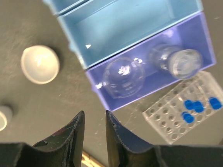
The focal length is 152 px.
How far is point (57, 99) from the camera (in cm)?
30.4
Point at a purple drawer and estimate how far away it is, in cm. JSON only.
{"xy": [146, 92], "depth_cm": 22.7}
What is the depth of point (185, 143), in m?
0.34
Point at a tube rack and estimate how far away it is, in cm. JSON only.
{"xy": [168, 119], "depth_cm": 29.6}
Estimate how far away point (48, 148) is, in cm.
6.5
